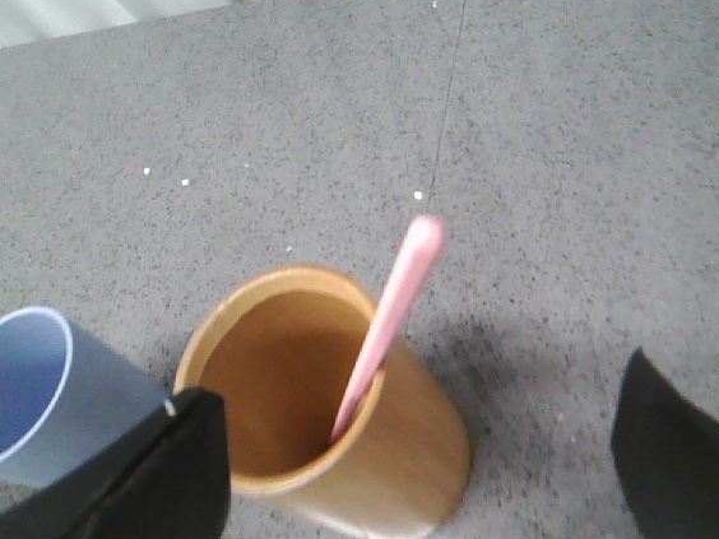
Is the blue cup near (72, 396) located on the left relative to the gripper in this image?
yes
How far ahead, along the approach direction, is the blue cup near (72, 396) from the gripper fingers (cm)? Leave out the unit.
14.5
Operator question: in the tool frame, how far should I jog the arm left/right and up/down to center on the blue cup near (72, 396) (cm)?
left 15.3 and down 8.9
